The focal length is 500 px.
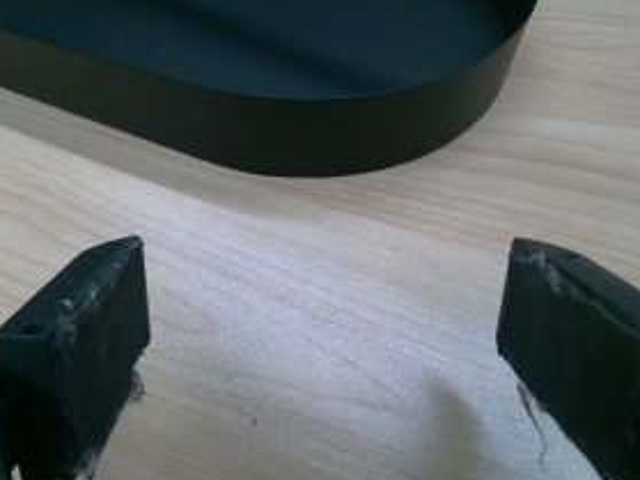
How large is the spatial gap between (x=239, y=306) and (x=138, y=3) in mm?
152

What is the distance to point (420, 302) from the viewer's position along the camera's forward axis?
12.9 centimetres

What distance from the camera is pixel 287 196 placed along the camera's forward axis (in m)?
0.15

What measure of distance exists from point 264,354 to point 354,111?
0.219ft

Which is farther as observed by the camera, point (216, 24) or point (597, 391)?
point (216, 24)

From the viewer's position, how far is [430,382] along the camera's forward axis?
0.382 ft

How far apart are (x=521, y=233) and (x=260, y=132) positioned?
78 millimetres

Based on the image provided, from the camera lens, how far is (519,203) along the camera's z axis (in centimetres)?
14.9

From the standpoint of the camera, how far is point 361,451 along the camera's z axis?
0.11m

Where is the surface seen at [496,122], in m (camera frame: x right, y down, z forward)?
(0.058, -0.039, 0.170)

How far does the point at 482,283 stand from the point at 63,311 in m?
0.10

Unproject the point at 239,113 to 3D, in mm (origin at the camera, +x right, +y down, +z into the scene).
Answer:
(-22, -34, 135)

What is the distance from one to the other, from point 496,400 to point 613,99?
0.12 meters

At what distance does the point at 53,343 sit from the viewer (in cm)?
6.1

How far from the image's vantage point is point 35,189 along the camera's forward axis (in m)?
0.15

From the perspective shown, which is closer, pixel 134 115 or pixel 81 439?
pixel 81 439

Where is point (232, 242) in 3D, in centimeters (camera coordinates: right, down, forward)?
(-2.4, 0.1, 13.8)

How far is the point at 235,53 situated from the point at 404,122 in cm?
8.0

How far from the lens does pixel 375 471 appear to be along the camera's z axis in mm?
104

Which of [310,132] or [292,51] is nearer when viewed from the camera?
[310,132]

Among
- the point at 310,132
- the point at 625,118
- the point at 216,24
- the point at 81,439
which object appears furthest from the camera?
the point at 216,24

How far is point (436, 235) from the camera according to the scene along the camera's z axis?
142 millimetres

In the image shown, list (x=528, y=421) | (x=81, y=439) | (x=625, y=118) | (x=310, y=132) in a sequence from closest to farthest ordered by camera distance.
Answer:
(x=81, y=439)
(x=528, y=421)
(x=310, y=132)
(x=625, y=118)
